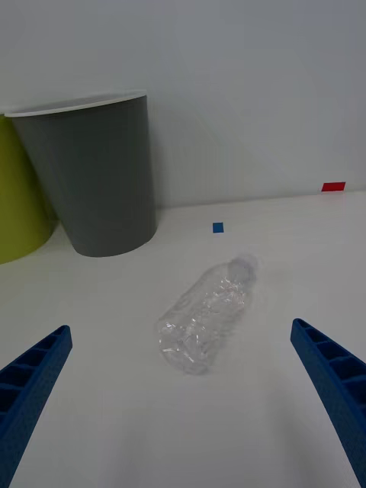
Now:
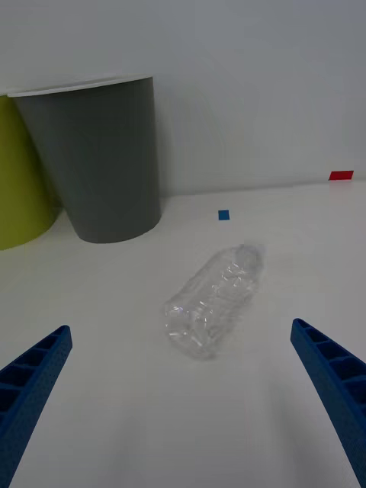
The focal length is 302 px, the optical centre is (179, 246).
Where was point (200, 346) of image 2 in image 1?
[193, 362]
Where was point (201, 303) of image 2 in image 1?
[193, 320]
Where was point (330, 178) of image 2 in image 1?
[323, 190]
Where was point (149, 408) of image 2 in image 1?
[142, 425]
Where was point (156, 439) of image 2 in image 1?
[149, 456]
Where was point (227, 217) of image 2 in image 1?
[221, 230]
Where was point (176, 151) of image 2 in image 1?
[171, 164]
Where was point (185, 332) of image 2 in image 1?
[178, 349]
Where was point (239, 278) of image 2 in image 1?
[231, 293]
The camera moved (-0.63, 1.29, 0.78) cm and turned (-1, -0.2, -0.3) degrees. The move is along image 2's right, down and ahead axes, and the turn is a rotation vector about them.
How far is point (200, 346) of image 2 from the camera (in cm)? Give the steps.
Same point in image 1: (193, 362)
Lens distortion: small
Without the rotation = (193, 362) rotated by (1, 0.2, 0.3) degrees = (193, 356)
Shift in y = 356 - 346 = 10 px
Pixels from centre = 356 - 246 = 110 px
Depth = (focal length × move down - pixels from centre × move ahead) / shift = (302 × 1.29 - 110 × 0.78) / 10 = (389.58 - 85.8) / 10 = 303.78 / 10 = 30.4 cm
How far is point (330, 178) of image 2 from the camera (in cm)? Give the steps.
Same point in image 1: (323, 190)
Lens distortion: small
Without the rotation = (323, 190) rotated by (1, 0.2, 0.3) degrees = (325, 185)
Shift in y = 185 - 178 = 7 px, too small to triangulate
Estimated depth ≈ 59.8 cm
